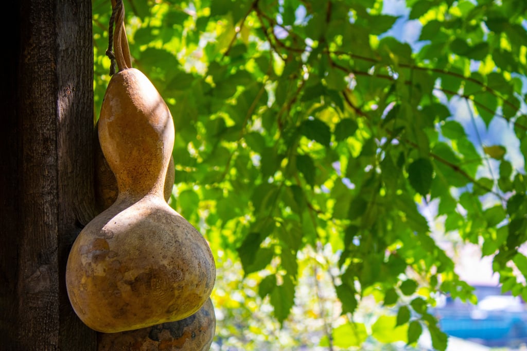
- depth of the thin branch seen at <439, 159>
Use feet. A rough figure will do. Reply in plain English.
- The depth is 4 feet.
- In terms of depth, which comes first from the camera: the dried gourd seen at <167, 334> or the sunlit leaf seen at <389, 330>? Reply in plain English.
- The dried gourd is nearer.
- Find the depth of the green leaf seen at <283, 299>. Use feet. A rough figure will do. Reply in plain English.
- I'd estimate 4 feet.
